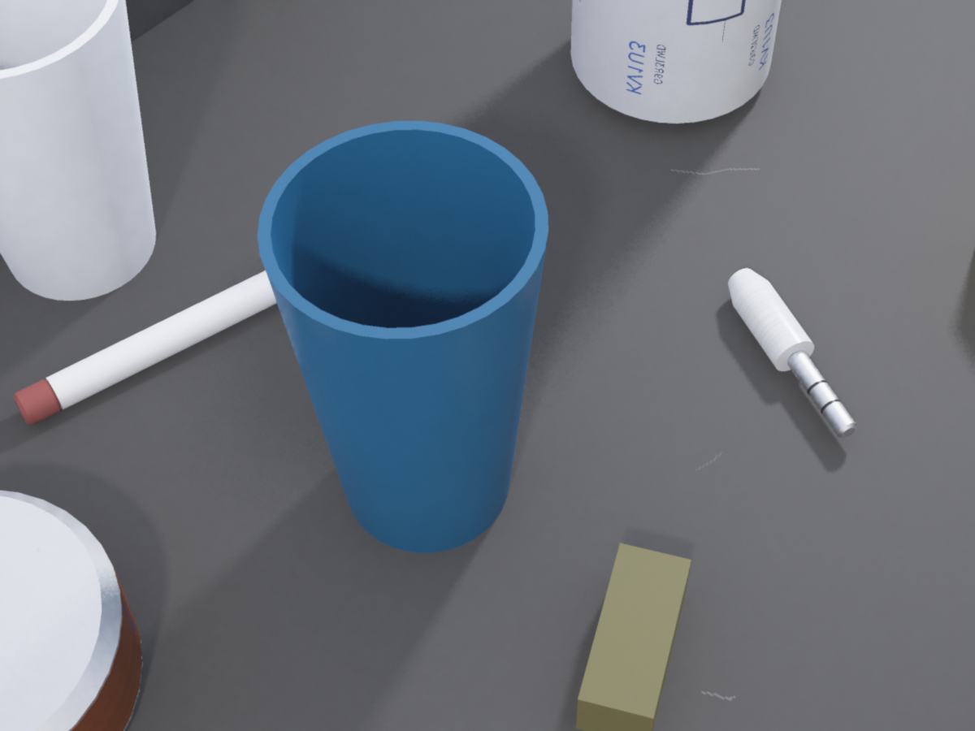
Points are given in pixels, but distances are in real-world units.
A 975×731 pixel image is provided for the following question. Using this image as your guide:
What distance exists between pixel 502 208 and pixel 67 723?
16.1 cm

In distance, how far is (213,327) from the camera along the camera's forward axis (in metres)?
0.478

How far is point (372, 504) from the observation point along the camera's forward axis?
0.420 m

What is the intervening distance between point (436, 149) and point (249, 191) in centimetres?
15.1

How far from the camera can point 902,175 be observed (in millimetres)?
519

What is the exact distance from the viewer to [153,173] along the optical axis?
0.526 metres

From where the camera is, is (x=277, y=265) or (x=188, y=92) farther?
(x=188, y=92)

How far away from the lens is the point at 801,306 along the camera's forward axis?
487 millimetres

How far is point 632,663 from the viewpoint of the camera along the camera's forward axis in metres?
0.397

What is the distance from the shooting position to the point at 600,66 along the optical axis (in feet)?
1.713

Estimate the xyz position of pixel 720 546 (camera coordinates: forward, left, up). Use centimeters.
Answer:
(43.7, -6.4, -5.0)

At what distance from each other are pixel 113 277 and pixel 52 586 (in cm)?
12.8

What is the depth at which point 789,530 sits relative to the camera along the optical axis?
43.9 cm

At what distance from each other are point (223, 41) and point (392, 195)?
19.7cm

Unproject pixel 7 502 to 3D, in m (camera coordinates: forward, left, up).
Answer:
(0.409, 0.124, -0.035)

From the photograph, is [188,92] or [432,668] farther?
[188,92]

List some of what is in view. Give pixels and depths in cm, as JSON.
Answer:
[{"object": "pen", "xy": [144, 349], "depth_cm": 47.0}, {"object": "cup", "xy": [407, 265], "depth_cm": 41.5}]

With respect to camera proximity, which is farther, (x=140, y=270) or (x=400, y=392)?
(x=140, y=270)
